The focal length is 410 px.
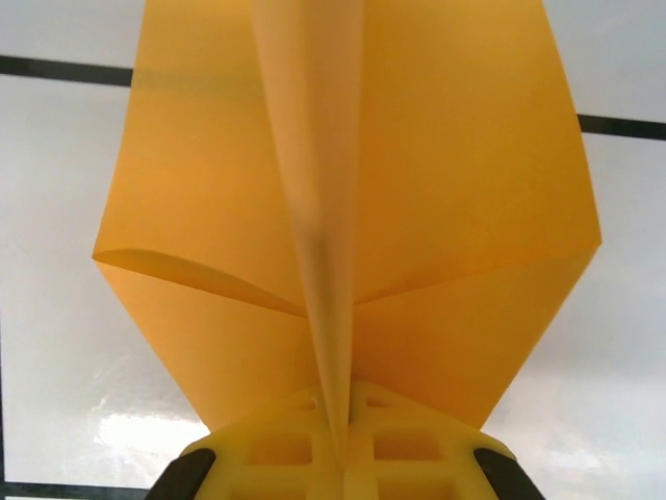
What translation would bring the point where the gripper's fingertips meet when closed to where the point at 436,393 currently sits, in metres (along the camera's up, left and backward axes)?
(0.002, -0.022, -0.002)

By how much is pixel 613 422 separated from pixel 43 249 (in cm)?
14.6

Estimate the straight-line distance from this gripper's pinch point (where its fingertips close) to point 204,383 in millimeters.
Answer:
32

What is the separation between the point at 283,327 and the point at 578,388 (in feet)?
0.249

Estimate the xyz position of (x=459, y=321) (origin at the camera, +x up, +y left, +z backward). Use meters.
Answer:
(-0.015, -0.029, -0.094)

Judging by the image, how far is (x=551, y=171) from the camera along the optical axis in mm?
93

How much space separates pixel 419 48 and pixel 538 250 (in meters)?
0.052

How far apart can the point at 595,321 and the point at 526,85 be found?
0.059 meters

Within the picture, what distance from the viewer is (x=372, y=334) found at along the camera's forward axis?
0.092 meters

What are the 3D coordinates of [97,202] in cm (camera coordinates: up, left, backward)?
(1.2, 5.3, -9.2)

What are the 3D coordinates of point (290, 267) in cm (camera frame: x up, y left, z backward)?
(-0.3, 0.9, -9.0)

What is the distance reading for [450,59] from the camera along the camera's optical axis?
8.8 cm

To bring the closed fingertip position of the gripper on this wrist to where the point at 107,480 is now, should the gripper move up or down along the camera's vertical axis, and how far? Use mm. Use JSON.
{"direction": "down", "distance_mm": 22}

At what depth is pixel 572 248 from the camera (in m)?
0.095

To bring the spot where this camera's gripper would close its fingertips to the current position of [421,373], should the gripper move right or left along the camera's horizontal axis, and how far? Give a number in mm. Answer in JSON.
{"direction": "right", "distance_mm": 18}

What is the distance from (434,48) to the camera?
8.7 cm

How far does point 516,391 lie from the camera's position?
0.102 meters

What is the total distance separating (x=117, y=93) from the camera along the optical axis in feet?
0.289

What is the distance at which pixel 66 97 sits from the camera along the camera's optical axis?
8.8 cm

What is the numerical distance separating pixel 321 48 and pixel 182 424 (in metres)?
0.093

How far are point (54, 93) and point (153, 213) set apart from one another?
0.034 meters

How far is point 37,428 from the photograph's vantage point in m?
0.099
